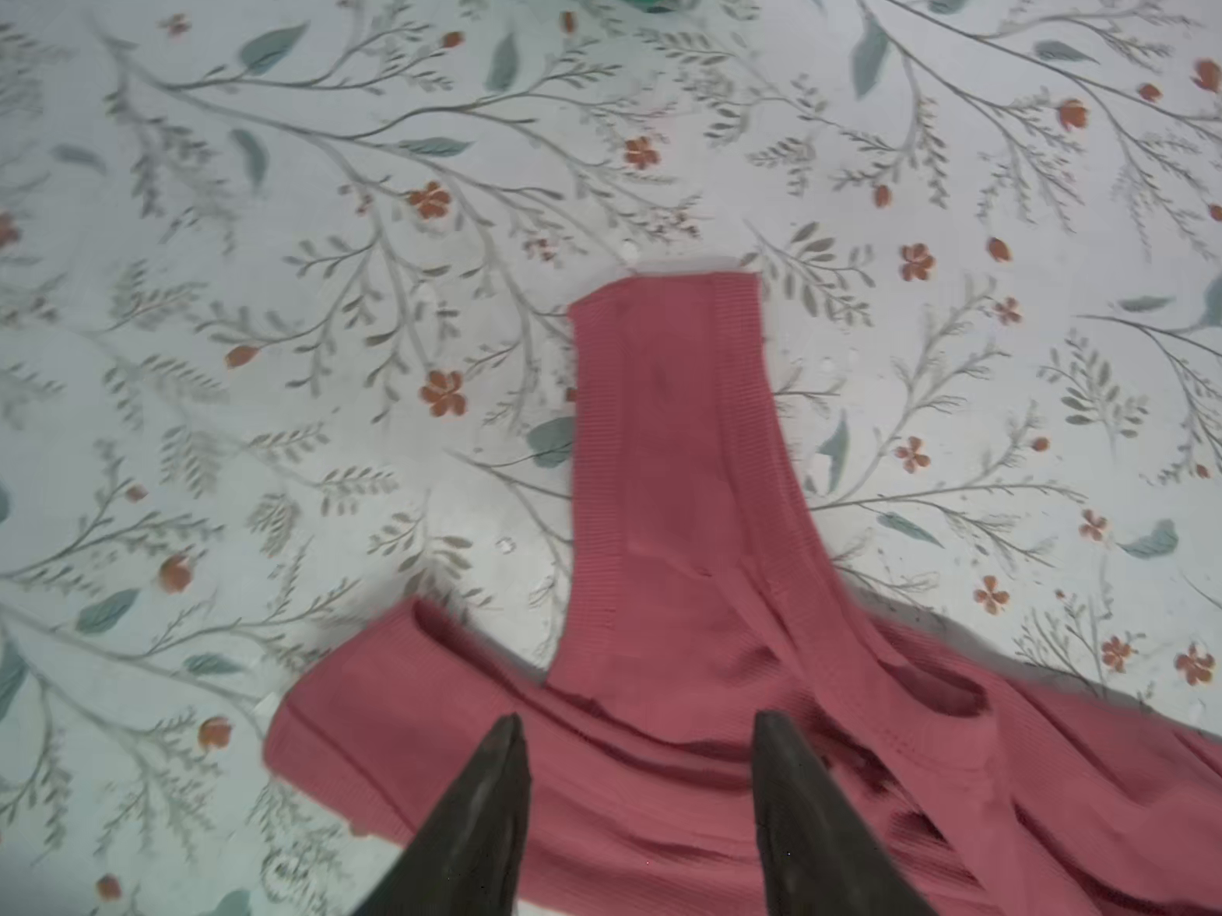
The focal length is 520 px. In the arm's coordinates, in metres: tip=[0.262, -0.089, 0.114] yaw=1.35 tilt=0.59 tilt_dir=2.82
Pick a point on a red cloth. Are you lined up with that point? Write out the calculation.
Red cloth: pixel (1035, 801)
Going straight down, the gripper lands at: (622, 619)
Gap right in the image: about 0.151 m
Gap up in the image: about -0.059 m
Image right, in the arm's axes = (cos(yaw), sin(yaw)) = (cos(1.35), sin(1.35)) = (0.219, 0.976)
Image up, in the arm's axes = (-sin(yaw), cos(yaw)) = (-0.976, 0.219)
Move = gap right * image right + gap up * image up = 0.151 * (0.219, 0.976) + (-0.059) * (-0.976, 0.219) = (0.091, 0.134) m
New position = tip + move = (0.262, -0.089) + (0.091, 0.134) = (0.353, 0.045) m
Distance to move = sqrt(0.091^2 + 0.134^2) = 0.162 m
Lined up (within 0.02 m)? 0.162 >= 0.02, so no
